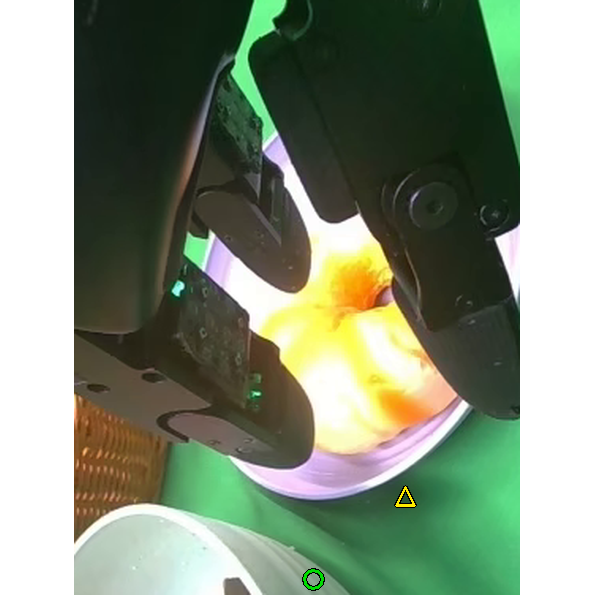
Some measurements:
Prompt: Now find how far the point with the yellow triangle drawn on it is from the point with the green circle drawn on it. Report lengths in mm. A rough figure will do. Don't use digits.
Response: fifty-two millimetres

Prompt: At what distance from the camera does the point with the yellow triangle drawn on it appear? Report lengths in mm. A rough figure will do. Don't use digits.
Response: two hundred forty-eight millimetres

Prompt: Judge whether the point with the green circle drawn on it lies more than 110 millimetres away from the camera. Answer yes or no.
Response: yes

